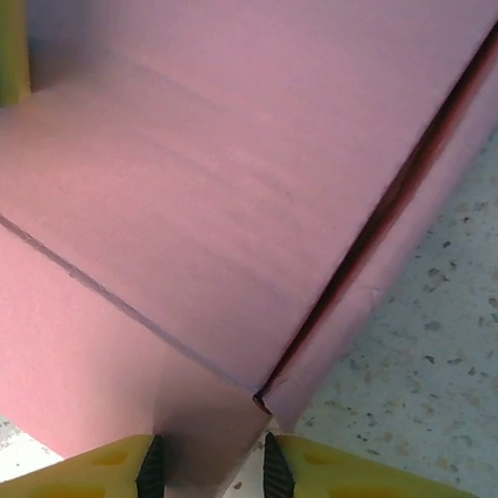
(1) I need the distance between the fingertips and the pink paper box at 183,211. Answer in cm. Leave out the unit.
Solution: 5.0
